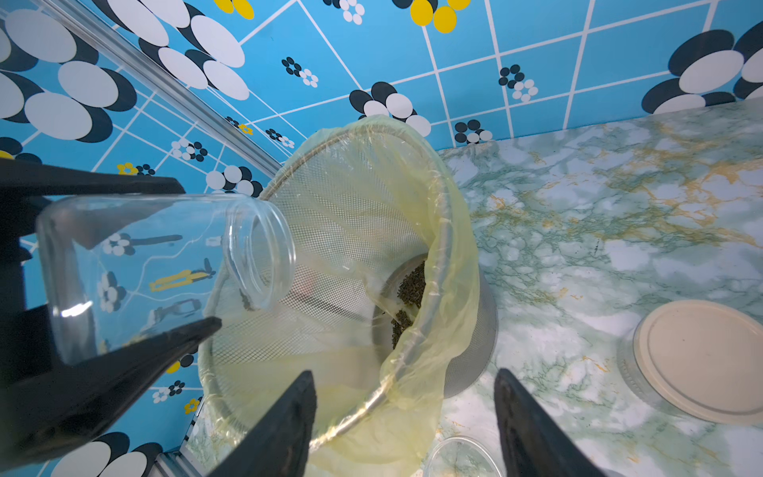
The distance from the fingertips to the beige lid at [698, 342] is 0.259 m.
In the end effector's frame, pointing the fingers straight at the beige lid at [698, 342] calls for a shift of 0.232 m to the right and 0.074 m down.
